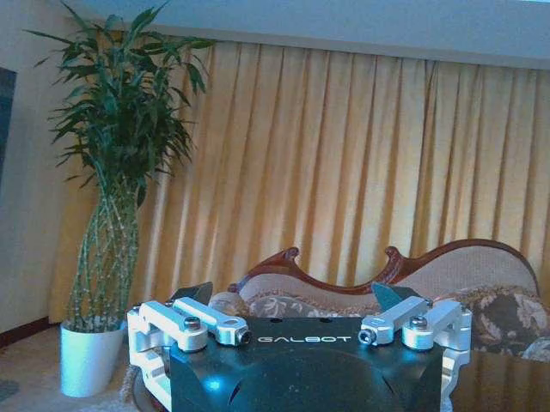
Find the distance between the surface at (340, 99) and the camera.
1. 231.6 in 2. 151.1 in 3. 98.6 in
3. 98.6 in
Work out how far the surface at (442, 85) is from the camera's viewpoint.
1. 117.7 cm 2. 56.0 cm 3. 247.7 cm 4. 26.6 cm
3. 247.7 cm
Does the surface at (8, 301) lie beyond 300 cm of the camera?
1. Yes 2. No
2. No
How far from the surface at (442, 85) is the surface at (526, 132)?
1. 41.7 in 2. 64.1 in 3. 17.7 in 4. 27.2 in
4. 27.2 in
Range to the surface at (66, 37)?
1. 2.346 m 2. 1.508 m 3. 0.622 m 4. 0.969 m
1. 2.346 m
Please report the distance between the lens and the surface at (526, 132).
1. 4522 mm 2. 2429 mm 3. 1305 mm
2. 2429 mm
